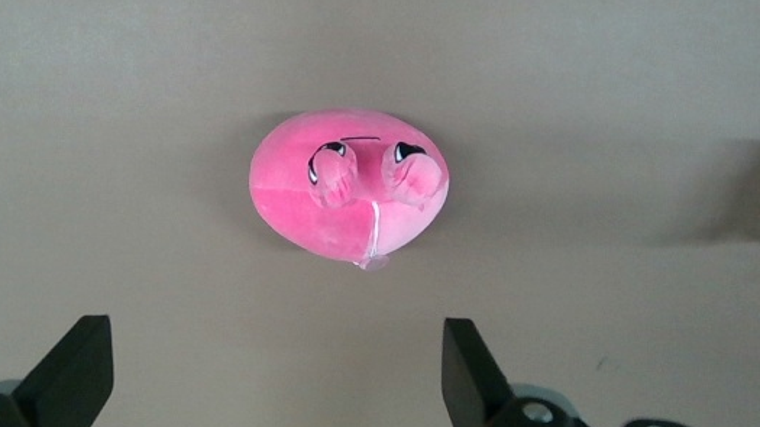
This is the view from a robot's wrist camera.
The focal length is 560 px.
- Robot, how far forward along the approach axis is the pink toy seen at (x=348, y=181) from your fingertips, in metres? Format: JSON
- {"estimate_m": 0.274}
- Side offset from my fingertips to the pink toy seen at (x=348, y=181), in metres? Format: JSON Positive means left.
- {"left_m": -0.037}
